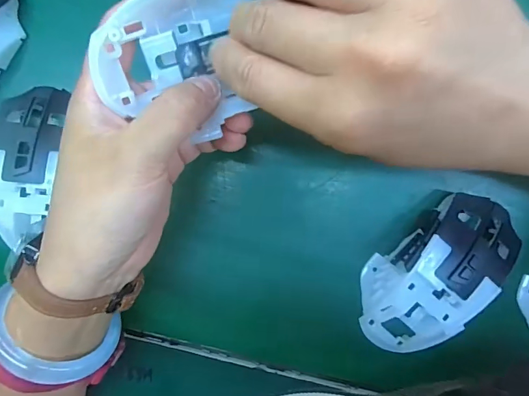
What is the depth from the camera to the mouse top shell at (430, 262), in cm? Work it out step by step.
Opposite edges: (364, 336), (508, 213)
Real size across the line of sight ≈ 12.1 cm
Size in pixels = sqrt((508 - 364)^2 + (336 - 213)^2) = 189 px
Focal length ≈ 400 px
Depth = focal length * real size / size in pixels = 400 * 12.1 / 189 = 25.6 cm
